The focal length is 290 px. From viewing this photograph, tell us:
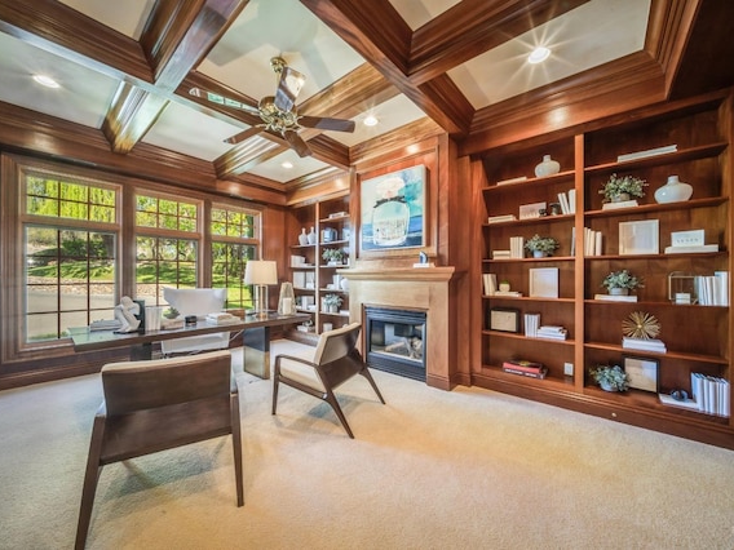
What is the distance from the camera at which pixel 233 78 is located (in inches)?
95.3

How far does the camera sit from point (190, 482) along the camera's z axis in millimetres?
1683

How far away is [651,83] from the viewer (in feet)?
7.39

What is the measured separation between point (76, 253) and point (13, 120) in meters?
1.44

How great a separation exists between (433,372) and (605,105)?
2838 mm

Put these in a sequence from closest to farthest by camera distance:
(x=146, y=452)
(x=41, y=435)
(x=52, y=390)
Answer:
(x=146, y=452) < (x=41, y=435) < (x=52, y=390)

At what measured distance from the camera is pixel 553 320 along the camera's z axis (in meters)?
3.08

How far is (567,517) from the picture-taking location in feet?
4.86

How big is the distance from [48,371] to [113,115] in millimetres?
2898

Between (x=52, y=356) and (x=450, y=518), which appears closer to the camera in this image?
(x=450, y=518)

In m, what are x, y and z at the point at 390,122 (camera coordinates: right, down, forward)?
(0.26, -1.68, 3.23)

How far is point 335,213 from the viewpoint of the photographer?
205 inches

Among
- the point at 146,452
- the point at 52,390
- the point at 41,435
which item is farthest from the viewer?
the point at 52,390

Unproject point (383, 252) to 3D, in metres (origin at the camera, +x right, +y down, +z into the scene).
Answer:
(0.20, -0.28, 3.67)

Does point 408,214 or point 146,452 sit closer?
point 146,452

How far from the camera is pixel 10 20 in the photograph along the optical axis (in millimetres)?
1656

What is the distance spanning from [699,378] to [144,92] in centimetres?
500

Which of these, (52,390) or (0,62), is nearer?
(0,62)

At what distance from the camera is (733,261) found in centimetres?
211

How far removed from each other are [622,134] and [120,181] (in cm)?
565

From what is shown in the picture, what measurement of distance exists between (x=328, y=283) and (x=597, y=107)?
407 cm

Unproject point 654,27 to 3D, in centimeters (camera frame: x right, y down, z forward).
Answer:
(185, -159, 192)

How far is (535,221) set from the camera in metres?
3.06
